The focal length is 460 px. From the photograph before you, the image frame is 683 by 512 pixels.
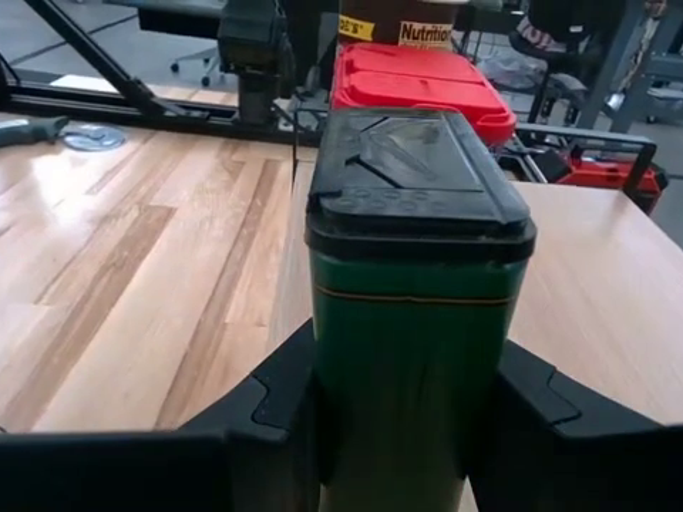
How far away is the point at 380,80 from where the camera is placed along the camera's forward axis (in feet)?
0.411

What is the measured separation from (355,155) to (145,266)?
1.234 feet

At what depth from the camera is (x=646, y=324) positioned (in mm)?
183

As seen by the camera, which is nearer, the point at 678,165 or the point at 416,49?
the point at 416,49

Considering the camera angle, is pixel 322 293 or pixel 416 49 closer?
pixel 322 293

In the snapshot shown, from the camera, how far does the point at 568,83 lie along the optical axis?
2.568 m

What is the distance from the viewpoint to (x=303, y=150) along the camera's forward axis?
63.9 cm

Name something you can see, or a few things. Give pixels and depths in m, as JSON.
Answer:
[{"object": "dark green tin", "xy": [419, 270], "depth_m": 0.061}]

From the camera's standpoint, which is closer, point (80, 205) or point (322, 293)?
point (322, 293)

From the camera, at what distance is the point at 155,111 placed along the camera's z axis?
644 millimetres

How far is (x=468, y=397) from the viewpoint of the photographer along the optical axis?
0.237ft

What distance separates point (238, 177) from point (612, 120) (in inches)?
104.39

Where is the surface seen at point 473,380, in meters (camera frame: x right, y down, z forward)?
(0.020, 0.019, 0.071)

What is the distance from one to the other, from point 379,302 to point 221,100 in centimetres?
76.7

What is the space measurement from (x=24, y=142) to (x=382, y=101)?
0.619 metres

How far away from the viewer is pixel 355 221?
0.197 feet

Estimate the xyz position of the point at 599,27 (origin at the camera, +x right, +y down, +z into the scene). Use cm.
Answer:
(126.4, -111.7, 223.5)

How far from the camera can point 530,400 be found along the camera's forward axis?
0.066m
